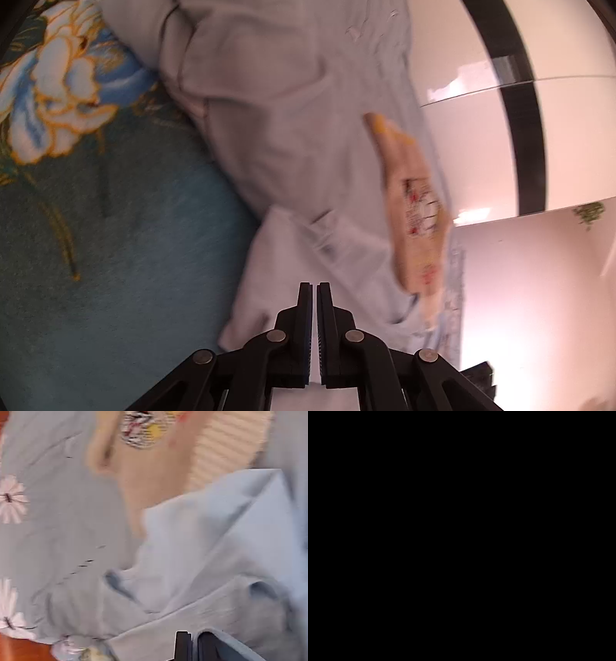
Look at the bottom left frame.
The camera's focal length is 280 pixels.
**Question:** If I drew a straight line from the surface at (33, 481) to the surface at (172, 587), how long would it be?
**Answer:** about 645 millimetres

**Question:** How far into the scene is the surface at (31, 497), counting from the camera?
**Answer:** about 721 millimetres

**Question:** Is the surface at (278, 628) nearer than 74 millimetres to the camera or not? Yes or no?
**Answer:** no

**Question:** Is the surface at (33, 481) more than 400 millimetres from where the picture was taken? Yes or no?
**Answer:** yes

